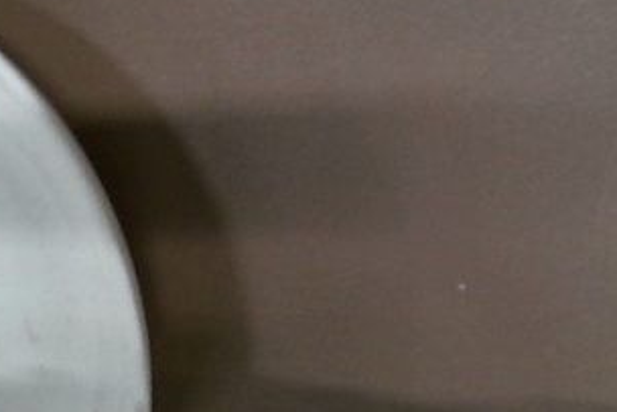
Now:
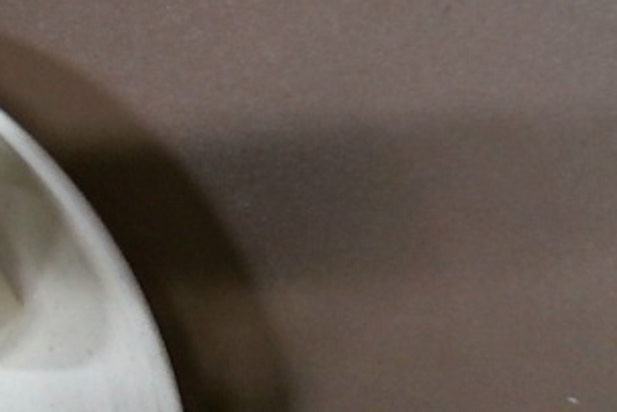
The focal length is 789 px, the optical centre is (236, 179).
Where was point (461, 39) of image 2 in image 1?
out of view
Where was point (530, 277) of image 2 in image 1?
[434, 187]
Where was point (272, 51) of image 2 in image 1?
out of view
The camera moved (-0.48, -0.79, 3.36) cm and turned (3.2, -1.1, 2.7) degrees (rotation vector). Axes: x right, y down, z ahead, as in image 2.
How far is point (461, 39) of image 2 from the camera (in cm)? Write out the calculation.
Match in image 1: out of view, so can't triangulate
Depth: about 13.6 cm
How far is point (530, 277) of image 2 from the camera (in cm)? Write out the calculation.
Match in image 1: (434, 187)
Lens distortion: small
With the camera's turn undone = (434, 187) rotated by (-3.2, 1.1, -2.7) degrees = (452, 222)
Shift in x = 452 - 530 = -78 px
Pixels from centre = 452 - 236 = 216 px
Depth = (focal length * move right - pixels from centre * move ahead) / shift = (789 * (-0.48) - 216 * 3.36) / (-78) = (-378.72 - 725.76) / (-78) = -1104.48 / (-78) = 14.2 cm
